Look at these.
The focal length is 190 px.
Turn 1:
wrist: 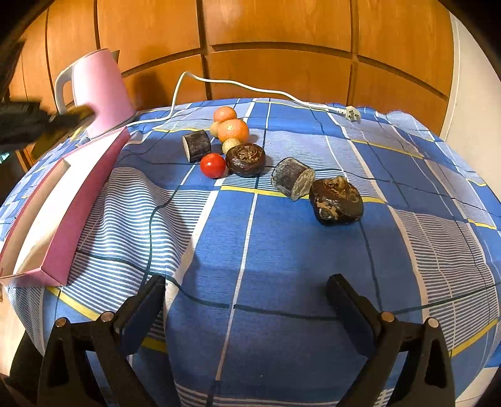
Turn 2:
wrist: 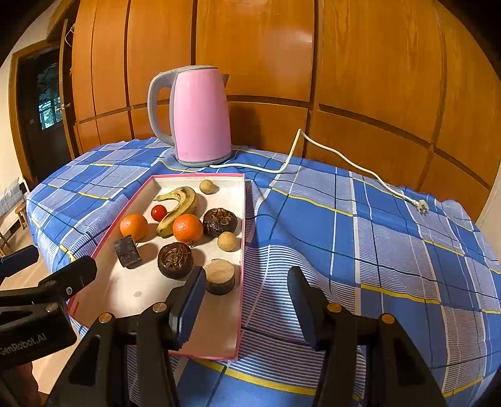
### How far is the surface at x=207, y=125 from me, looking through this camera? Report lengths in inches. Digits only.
15.2

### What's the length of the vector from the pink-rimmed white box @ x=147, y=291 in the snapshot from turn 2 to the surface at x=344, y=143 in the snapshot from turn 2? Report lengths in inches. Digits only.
21.8

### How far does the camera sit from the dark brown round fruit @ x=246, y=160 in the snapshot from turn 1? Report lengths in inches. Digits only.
7.2

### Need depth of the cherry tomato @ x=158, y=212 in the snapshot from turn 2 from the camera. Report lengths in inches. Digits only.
10.5

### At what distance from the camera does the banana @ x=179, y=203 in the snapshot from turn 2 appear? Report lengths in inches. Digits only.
10.7

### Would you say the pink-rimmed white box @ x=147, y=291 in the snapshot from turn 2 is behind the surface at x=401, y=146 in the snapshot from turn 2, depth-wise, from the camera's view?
No

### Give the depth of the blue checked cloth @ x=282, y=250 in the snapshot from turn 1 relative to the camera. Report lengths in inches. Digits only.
5.1

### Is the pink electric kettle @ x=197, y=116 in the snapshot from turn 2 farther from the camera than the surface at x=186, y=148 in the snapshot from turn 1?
Yes

